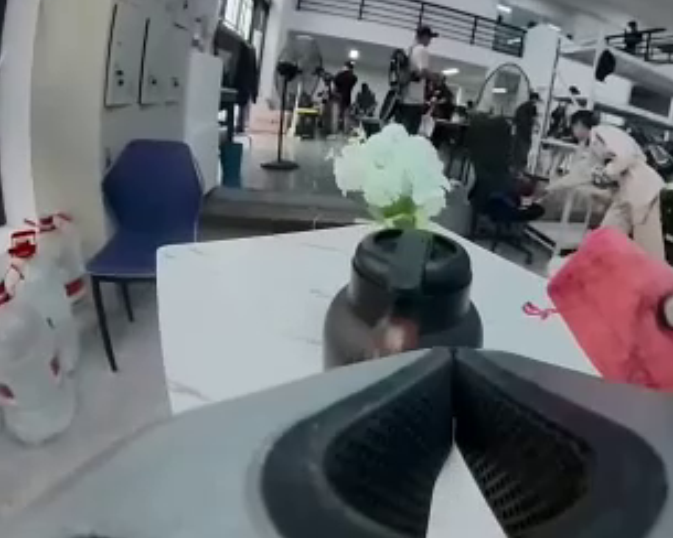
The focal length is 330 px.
From this vantage point, how far off is point (x=349, y=173)? Answer in m. Number only. -> 0.405
Estimate depth: point (x=190, y=208). Answer in m. Number only. -> 1.515
What is the Euclidean distance between point (x=190, y=208) and point (x=312, y=296)? Answer in m. Number only. -> 1.145
What is the depth value of point (x=667, y=380)? Answer in m. Number only. -> 0.154
What distance separates point (x=312, y=296) from the camera? Answer in m. Number only. -> 0.595
Point (x=195, y=120) or point (x=272, y=305): which one is farther away from the camera? -> point (x=195, y=120)
Report the depth value at point (x=404, y=239). Answer in m. Number only. -> 0.257
